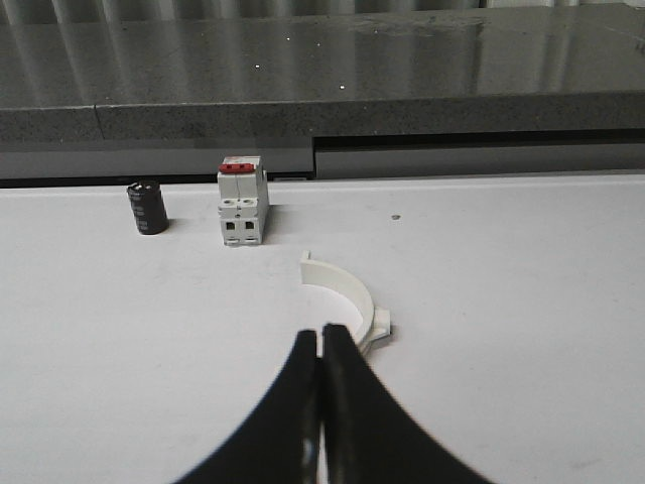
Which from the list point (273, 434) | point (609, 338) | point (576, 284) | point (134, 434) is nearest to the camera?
point (273, 434)

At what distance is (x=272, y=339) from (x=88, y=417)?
0.406 feet

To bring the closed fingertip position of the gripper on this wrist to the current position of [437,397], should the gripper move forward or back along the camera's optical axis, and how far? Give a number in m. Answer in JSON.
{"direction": "forward", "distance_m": 0.187}

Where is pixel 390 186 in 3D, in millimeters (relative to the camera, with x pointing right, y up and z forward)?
(79, 49, 551)

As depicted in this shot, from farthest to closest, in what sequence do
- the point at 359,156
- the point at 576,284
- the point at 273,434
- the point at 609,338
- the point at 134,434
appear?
the point at 359,156 > the point at 576,284 > the point at 609,338 > the point at 134,434 > the point at 273,434

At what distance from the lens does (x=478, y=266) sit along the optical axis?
1.364 feet

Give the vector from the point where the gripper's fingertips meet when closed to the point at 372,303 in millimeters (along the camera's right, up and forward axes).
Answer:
(35, -20, 237)

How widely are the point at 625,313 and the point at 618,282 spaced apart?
3.7cm

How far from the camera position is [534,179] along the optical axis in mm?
546

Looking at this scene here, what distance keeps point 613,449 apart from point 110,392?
29.7 cm

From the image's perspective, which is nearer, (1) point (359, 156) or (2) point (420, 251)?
(2) point (420, 251)

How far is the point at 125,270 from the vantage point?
17.23 inches

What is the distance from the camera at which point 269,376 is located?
0.325 metres

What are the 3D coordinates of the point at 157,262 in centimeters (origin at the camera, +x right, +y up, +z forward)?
(-14.5, -2.9, 44.6)

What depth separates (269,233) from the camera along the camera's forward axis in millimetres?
479

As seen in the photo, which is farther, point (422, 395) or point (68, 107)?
point (68, 107)

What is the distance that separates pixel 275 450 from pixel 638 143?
60.0 centimetres

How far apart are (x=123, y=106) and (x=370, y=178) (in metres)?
0.277

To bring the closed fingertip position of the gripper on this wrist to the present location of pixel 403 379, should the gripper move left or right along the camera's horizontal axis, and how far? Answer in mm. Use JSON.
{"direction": "right", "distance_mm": 51}

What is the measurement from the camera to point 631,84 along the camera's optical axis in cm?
51.0

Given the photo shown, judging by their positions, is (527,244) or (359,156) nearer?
(527,244)

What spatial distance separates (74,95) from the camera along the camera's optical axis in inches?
22.39

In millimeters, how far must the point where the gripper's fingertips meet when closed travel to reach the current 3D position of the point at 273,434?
45

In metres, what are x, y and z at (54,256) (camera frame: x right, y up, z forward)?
(-0.244, -0.024, 0.462)

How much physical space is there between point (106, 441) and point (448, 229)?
32.7cm

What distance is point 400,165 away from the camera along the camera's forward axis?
1.849ft

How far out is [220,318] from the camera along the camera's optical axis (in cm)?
37.7
